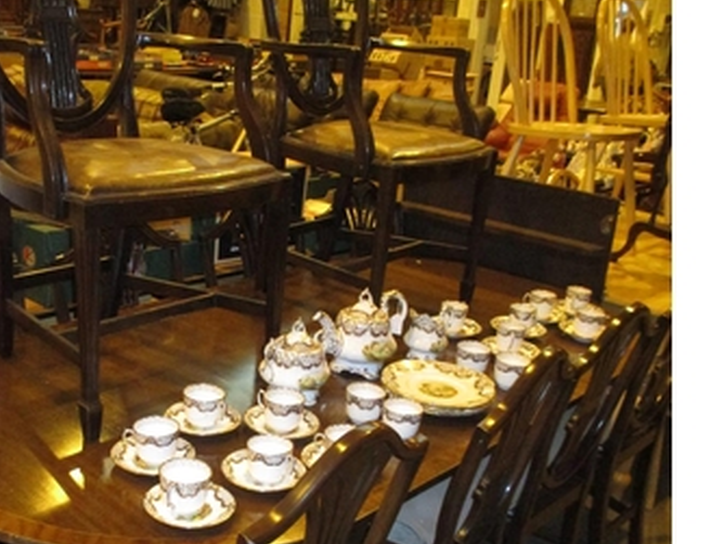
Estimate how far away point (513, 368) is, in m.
2.02
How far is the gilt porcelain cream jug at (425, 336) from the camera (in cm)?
213.7
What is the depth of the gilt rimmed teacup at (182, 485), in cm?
142.4
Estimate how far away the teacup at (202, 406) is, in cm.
168.1
